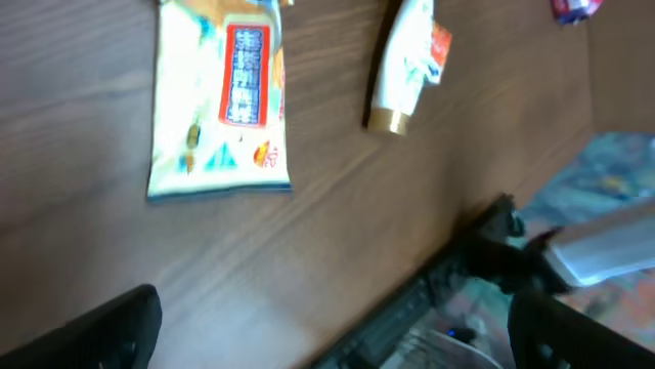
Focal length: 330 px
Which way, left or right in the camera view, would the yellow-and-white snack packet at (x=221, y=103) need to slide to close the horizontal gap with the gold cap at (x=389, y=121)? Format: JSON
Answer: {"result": "right"}
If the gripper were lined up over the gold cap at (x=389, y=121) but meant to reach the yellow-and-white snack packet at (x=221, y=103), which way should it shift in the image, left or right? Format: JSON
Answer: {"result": "left"}
